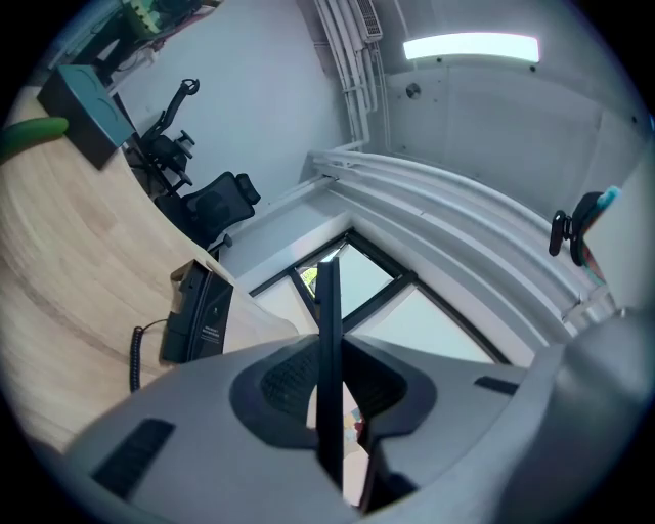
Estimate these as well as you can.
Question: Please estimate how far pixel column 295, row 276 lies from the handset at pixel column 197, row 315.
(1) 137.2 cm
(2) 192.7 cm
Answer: (1)

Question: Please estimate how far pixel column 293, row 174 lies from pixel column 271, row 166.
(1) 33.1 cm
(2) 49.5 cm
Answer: (1)

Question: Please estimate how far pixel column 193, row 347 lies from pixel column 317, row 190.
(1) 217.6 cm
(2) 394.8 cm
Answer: (1)

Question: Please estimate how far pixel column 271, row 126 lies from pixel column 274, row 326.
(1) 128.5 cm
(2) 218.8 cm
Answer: (2)

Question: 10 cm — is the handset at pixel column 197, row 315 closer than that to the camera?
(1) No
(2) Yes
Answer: (1)

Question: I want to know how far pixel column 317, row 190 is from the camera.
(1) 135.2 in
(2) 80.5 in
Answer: (2)

